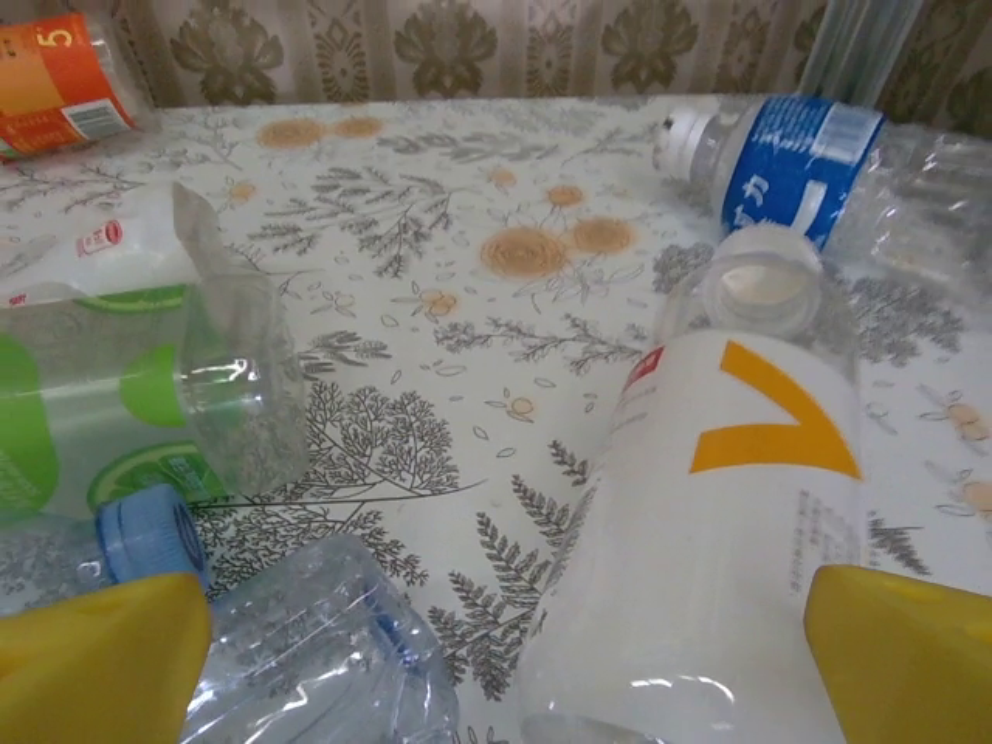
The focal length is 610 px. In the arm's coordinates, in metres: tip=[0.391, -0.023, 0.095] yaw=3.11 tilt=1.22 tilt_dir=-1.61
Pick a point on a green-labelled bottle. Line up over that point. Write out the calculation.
Green-labelled bottle: at (92, 402)
Spot straight below the gripper: (506, 676)
Gap right in the image ≈ -0.102 m
Gap up in the image ≈ 0.061 m
Image right, in the arm's axes = (cos(yaw), sin(yaw)) = (cos(3.11), sin(3.11)) = (-1.000, 0.032)
Image up, in the arm's axes = (-sin(yaw), cos(yaw)) = (-0.032, -1.000)
Move = gap right × image right + gap up × image up = -0.102 × (-1.000, 0.032) + 0.061 × (-0.032, -1.000) = (0.100, -0.064) m
Target = tip + move = (0.391, -0.023) + (0.100, -0.064) = (0.491, -0.087) m
Length of the move = √(0.100² + (-0.064)²) = 0.119 m
Lined up before the move (within 0.02 m)? 0.119 ≥ 0.02, so no
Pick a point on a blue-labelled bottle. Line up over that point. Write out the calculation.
Blue-labelled bottle: at (799, 148)
Spot straight below the gripper: (506, 676)
Gap right in the image ≈ 0.124 m
Gap up in the image ≈ 0.197 m
Image right, in the arm's axes = (cos(yaw), sin(yaw)) = (cos(3.11), sin(3.11)) = (-1.000, 0.032)
Image up, in the arm's axes = (-sin(yaw), cos(yaw)) = (-0.032, -1.000)
Move = gap right × image right + gap up × image up = 0.124 × (-1.000, 0.032) + 0.197 × (-0.032, -1.000) = (-0.130, -0.193) m
Target = tip + move = (0.391, -0.023) + (-0.130, -0.193) = (0.261, -0.216) m
Length of the move = √((-0.130)² + (-0.193)²) = 0.233 m
Lined up before the move (within 0.02 m)? 0.233 ≥ 0.02, so no
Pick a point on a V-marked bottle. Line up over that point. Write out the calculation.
V-marked bottle: at (729, 496)
Spot straight below the gripper: (506, 676)
Gap right in the image ≈ 0.045 m
Gap up in the image ≈ 0.026 m
Image right, in the arm's axes = (cos(yaw), sin(yaw)) = (cos(3.11), sin(3.11)) = (-1.000, 0.032)
Image up, in the arm's axes = (-sin(yaw), cos(yaw)) = (-0.032, -1.000)
Move = gap right × image right + gap up × image up = 0.045 × (-1.000, 0.032) + 0.026 × (-0.032, -1.000) = (-0.046, -0.025) m
Target = tip + move = (0.391, -0.023) + (-0.046, -0.025) = (0.345, -0.048) m
Length of the move = √((-0.046)² + (-0.025)²) = 0.052 m
Lined up before the move (within 0.02 m)? 0.052 ≥ 0.02, so no
